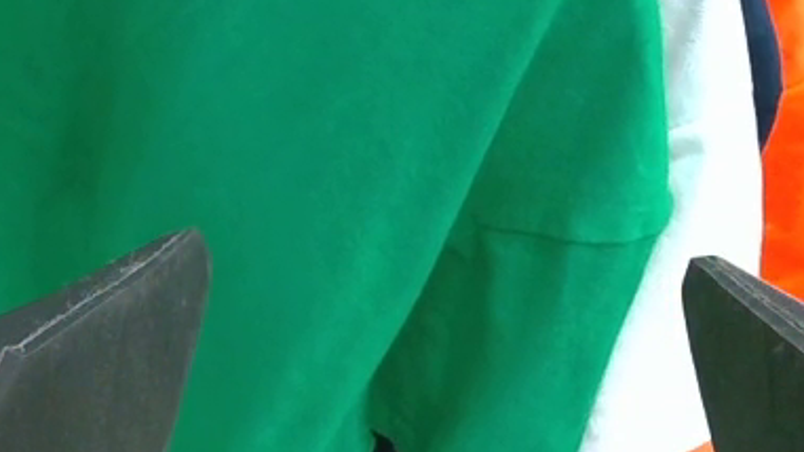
> whats the distance gripper tips -> the green t-shirt near (243, 108)
A rough figure will do.
From the end effector fingertips to the green t-shirt near (243, 108) it is 16 cm.
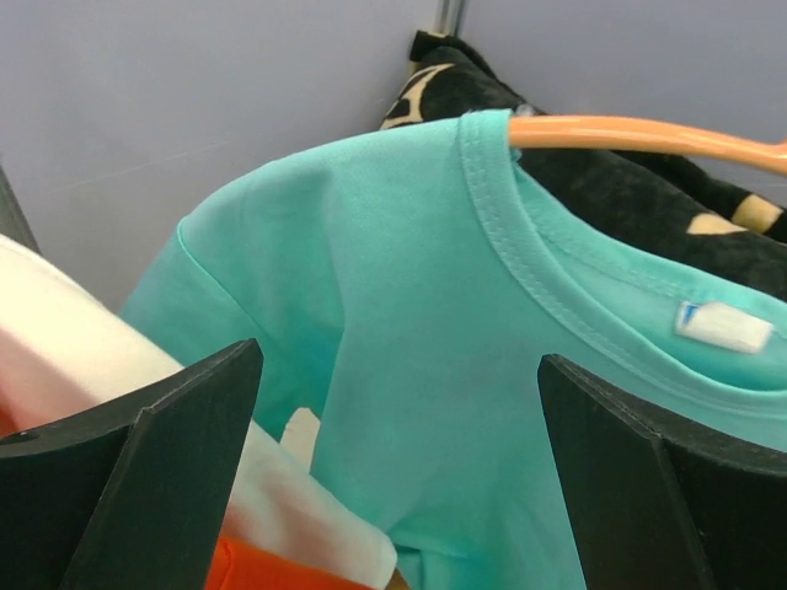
> whats the distance gripper tips -> the t-shirt near (466, 369)
A rough figure will do.
From the end effector fingertips to the t-shirt near (466, 369) it is 6 cm.
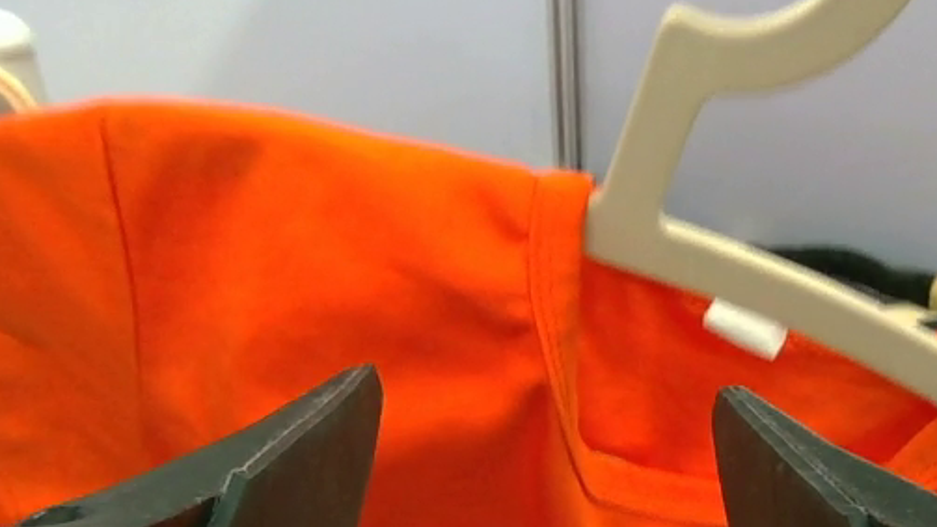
> whats the distance gripper tips -> the collar near (565, 334)
A rough figure will do.
From the end effector fingertips to the collar near (565, 334) it is 4 cm.
